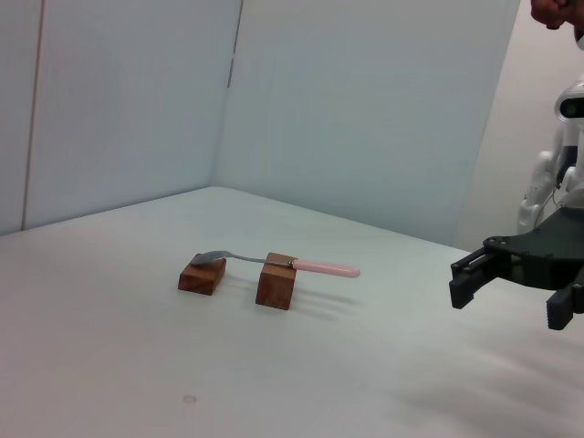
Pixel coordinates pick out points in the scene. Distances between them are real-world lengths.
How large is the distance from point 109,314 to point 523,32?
3.654ft

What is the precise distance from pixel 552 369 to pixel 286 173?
20.81 inches

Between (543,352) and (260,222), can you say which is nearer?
(543,352)

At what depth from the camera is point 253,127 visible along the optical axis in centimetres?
90.5

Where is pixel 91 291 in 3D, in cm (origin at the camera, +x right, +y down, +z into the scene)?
(-15.7, 5.7, 45.2)

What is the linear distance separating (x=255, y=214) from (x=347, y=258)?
7.10 inches

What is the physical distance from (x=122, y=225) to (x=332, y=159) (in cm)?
37.3

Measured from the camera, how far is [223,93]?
88.7 cm

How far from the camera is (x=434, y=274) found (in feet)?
2.21

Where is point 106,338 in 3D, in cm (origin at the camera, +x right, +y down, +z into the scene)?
(-12.3, 8.1, 38.3)

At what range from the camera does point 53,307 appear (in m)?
0.41

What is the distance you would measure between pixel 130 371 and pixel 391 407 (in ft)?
0.55

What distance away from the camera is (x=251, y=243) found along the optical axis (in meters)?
0.66

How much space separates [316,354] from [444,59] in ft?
1.79

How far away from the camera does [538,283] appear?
0.35 m

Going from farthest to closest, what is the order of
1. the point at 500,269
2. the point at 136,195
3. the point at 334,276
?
the point at 136,195
the point at 334,276
the point at 500,269

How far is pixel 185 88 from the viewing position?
0.78 meters

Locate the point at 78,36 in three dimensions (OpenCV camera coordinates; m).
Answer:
(-0.206, -0.184, 0.560)

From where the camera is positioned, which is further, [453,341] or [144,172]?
[144,172]

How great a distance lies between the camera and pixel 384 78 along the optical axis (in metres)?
0.83

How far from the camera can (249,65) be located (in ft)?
2.90

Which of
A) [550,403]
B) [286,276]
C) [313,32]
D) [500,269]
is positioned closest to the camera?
[500,269]

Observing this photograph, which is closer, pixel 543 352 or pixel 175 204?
pixel 543 352
